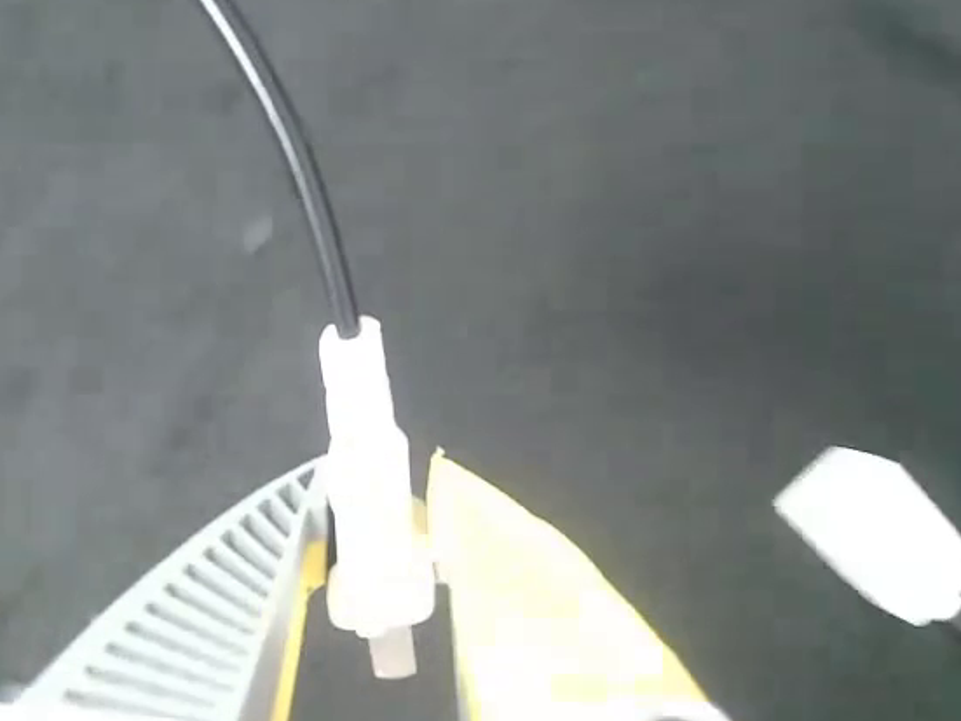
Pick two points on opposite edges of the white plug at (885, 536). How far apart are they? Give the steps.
Real size: about 3.7 cm
Edges: (843, 579), (926, 496)
Size in the image = sqrt((926 - 843)^2 + (579 - 496)^2) = 117 px
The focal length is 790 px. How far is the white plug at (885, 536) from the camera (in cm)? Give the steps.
Distance from the camera = focal length * real size / size in the image = 790 * 3.7 / 117 = 25.0 cm
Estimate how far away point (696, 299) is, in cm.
25.2
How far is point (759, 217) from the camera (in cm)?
24.8
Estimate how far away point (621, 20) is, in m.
0.242
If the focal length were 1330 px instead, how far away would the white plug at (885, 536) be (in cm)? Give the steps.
Distance from the camera = focal length * real size / size in the image = 1330 * 3.7 / 117 = 42.1 cm
